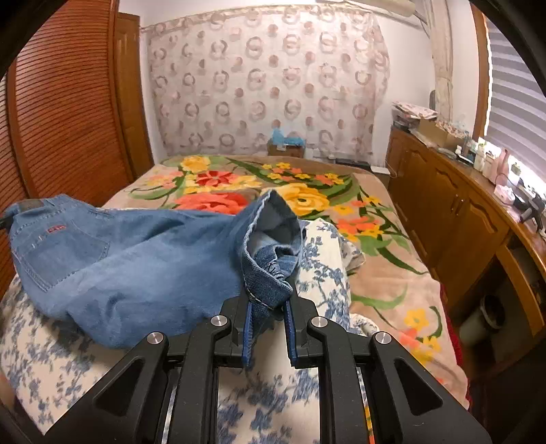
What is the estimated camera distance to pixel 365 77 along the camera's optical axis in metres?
1.350

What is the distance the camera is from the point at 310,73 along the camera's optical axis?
146.1cm

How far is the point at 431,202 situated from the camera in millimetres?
1095

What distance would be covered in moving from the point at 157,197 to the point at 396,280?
1.069 metres

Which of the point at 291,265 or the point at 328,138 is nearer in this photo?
the point at 291,265

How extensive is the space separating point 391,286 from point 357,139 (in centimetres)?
162.0

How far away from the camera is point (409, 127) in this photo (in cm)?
132.5

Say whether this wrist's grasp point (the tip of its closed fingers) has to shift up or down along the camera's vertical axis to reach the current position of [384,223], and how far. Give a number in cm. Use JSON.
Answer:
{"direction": "up", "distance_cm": 5.0}

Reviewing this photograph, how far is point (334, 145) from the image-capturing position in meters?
1.807

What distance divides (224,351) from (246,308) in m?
0.024

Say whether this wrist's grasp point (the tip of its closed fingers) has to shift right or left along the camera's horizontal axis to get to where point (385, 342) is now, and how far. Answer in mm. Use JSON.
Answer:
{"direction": "right", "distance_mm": 42}

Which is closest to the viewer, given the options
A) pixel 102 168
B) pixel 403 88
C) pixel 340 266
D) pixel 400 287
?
pixel 340 266

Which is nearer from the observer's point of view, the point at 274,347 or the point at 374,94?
the point at 274,347

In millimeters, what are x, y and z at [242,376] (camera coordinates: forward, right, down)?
(165, -23, 144)

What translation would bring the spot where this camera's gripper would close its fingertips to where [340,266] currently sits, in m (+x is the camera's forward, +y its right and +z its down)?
(0.145, 0.101, 0.019)

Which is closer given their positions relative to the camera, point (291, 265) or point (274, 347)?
point (291, 265)

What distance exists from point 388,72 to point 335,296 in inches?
82.02

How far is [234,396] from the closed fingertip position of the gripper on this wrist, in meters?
0.127

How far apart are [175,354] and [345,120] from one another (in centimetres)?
202.2

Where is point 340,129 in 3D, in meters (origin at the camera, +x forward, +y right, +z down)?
(1.712, 0.677, -0.887)

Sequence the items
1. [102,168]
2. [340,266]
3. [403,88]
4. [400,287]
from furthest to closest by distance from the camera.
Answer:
[403,88] → [102,168] → [400,287] → [340,266]

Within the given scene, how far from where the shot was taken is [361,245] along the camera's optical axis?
683mm

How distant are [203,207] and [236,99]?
4.441 feet

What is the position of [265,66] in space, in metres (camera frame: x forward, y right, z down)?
(1.472, -0.010, -1.415)

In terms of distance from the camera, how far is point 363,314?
0.473 m

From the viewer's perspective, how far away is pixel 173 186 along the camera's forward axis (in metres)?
1.048

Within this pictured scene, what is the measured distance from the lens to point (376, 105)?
1.511 m
